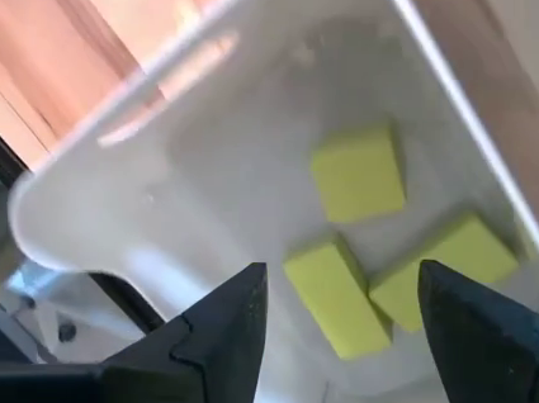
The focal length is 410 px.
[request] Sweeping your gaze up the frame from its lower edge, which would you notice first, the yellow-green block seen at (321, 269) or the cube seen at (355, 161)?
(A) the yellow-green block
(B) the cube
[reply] A
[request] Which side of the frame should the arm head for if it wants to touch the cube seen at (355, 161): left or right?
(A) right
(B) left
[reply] A
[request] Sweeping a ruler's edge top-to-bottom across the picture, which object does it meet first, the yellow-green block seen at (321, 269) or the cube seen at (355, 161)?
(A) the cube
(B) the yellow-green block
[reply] A
